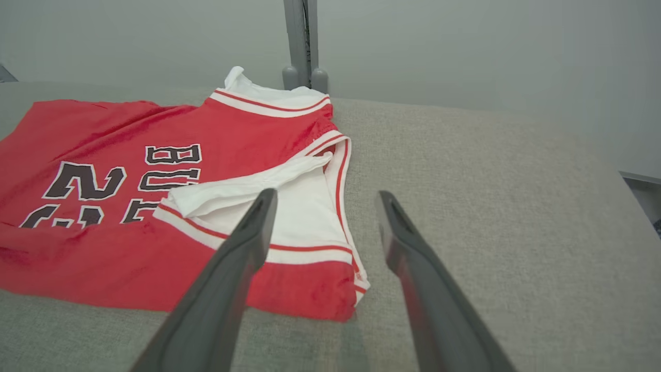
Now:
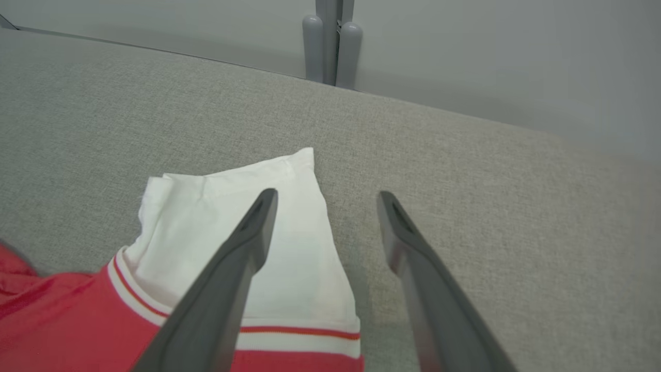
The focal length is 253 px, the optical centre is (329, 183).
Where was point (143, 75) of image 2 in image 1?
[178, 94]
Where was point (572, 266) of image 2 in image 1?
[475, 165]
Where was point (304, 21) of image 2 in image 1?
[284, 71]
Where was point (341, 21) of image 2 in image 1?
[310, 70]
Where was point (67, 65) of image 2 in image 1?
[122, 93]
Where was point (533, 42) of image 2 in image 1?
[452, 66]
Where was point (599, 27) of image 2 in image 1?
[494, 47]
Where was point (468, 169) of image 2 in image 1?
[399, 122]
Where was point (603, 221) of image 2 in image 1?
[497, 142]
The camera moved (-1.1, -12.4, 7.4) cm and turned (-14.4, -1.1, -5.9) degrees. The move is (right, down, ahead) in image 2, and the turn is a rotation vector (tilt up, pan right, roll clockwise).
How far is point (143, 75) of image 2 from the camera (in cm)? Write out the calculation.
Same point in image 1: (178, 94)
Lens distortion: small
With the camera's turn undone = (178, 94) rotated by (14.4, 1.1, 5.9) degrees = (178, -2)
Disparity in y = -2 - 75 = -77 px
Pixels from centre = -2 - 183 = -185 px
Depth = (focal length · move down - pixels from centre · move ahead) / disparity = (253 · (-12.4) - (-185) · 7.4) / (-77) = (-3137.2 - (-1369)) / (-77) = -1768.2 / (-77) = 23.0 cm
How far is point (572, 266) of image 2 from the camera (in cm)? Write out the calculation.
Same point in image 1: (475, 165)
Lens distortion: too large to triangulate
Depth by eye ≈ 16.8 cm
